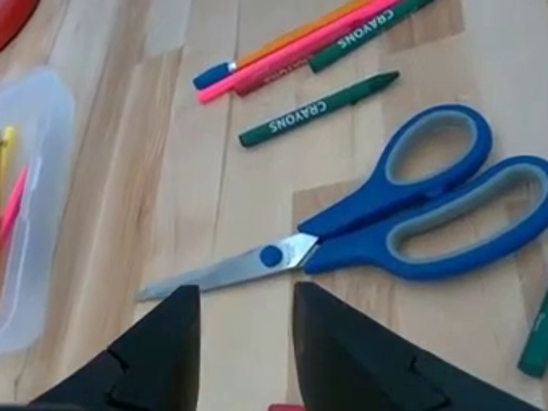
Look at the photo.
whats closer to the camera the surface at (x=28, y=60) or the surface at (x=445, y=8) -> the surface at (x=445, y=8)
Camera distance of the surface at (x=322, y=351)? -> 86mm
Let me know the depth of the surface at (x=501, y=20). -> 269mm
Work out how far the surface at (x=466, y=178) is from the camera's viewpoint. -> 227mm
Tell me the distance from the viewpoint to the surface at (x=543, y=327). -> 188mm
